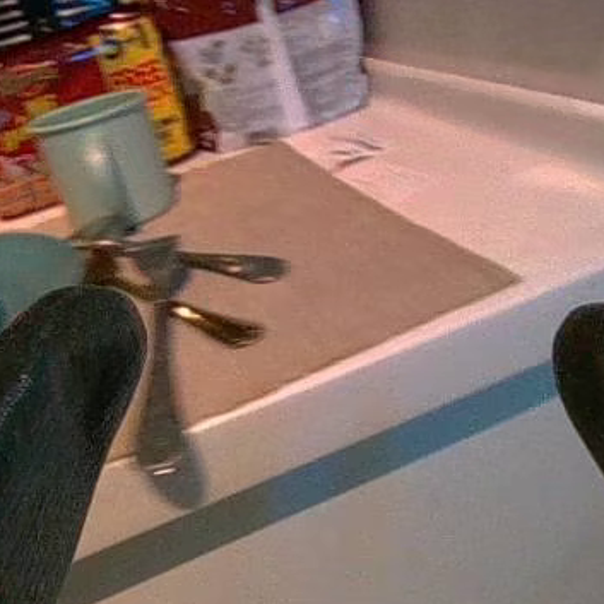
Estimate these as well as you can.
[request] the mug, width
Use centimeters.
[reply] 7.4 cm
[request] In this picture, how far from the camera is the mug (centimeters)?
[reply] 44.5 cm
